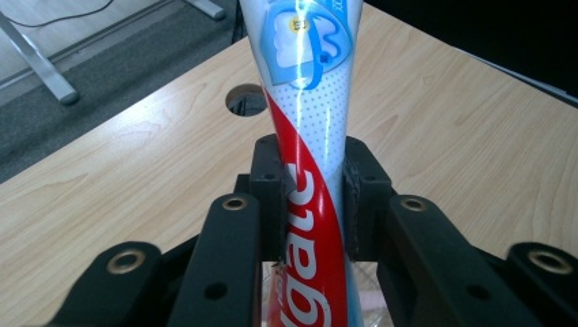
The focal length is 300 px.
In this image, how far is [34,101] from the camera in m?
1.14

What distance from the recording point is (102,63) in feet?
4.11

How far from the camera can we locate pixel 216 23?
1.41 m

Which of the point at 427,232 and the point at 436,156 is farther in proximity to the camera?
the point at 436,156

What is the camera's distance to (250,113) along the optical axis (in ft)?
1.07

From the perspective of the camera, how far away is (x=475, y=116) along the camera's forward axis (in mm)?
321

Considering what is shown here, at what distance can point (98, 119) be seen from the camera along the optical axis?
1.10 meters

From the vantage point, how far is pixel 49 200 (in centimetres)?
26.3

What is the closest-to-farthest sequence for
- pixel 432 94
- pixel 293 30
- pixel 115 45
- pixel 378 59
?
pixel 293 30 → pixel 432 94 → pixel 378 59 → pixel 115 45

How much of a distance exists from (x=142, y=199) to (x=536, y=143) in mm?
394

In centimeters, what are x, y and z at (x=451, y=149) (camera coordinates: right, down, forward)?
(16.5, -1.5, 29.9)

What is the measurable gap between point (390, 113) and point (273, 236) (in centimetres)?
27.7

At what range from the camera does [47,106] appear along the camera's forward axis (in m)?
1.13

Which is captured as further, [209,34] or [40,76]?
[209,34]

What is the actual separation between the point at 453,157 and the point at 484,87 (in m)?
0.12

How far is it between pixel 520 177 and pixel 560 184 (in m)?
0.04

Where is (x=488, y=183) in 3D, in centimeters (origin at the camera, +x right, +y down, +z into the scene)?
(19.0, 1.9, 28.0)
